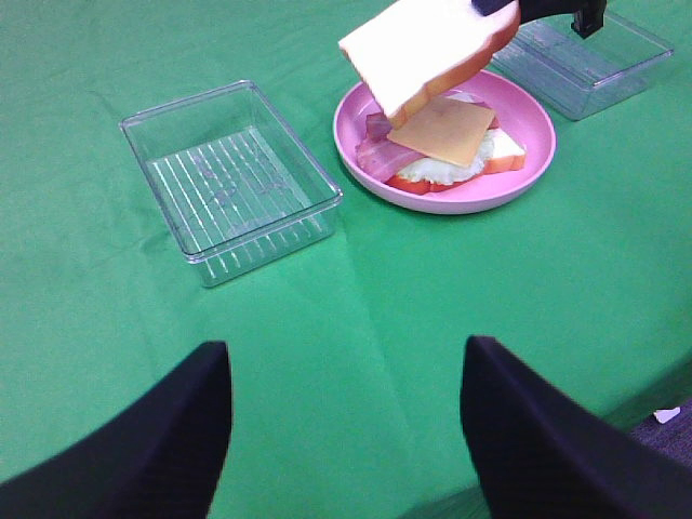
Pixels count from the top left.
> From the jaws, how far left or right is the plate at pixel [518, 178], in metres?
Right: 0.168 m
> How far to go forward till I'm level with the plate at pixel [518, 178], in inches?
15.0 in
